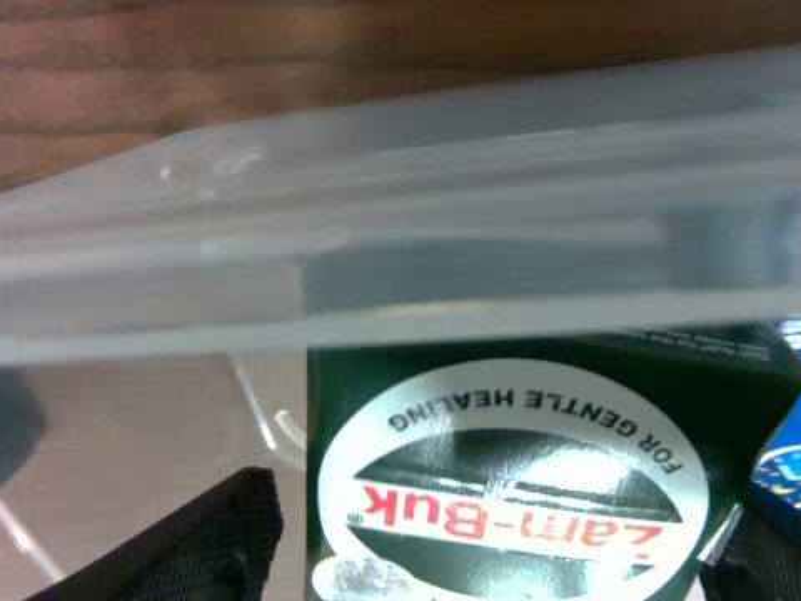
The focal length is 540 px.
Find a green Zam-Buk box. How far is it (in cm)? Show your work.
Pixel: (531, 464)
Endpoints: (310, 476), (753, 460)
Size in pixels = √((753 − 310)² + (476 − 460)²) = 443 px
Physical size ≈ 6.2 cm
Distance from the camera = focal length × physical size ÷ size in pixels = 540 × 6.2 ÷ 443 = 7.6 cm
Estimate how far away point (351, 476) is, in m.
0.076
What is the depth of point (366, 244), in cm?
13.3
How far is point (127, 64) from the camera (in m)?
0.119
